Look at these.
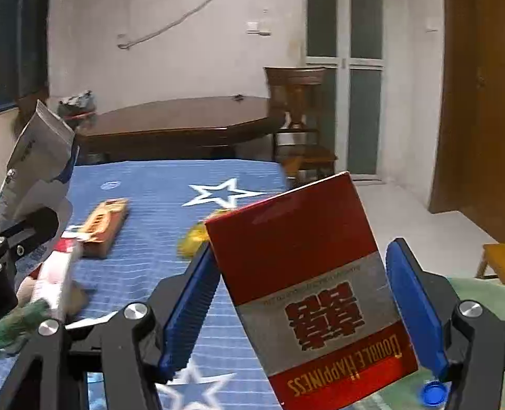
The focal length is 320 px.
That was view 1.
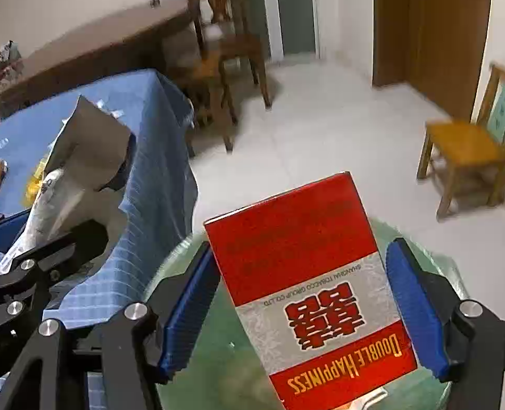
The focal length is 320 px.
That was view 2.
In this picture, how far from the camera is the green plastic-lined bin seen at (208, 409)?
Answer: 0.21 metres
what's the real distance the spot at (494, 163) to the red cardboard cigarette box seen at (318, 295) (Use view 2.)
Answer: 1.09 metres
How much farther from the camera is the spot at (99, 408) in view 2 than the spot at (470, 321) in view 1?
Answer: 0.11 metres
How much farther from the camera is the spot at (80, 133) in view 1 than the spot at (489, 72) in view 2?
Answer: 0.39 metres
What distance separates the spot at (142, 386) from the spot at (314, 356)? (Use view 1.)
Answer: 0.06 metres
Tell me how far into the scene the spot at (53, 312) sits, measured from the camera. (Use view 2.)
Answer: 0.24 metres
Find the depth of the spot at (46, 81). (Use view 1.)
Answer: 2.06 metres
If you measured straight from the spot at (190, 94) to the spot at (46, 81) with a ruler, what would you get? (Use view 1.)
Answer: 1.27 metres
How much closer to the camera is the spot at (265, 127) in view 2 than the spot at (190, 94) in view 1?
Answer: 0.53 metres
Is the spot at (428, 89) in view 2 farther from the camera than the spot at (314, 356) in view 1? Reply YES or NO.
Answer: YES
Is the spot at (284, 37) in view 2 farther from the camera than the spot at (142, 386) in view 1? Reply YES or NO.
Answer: YES
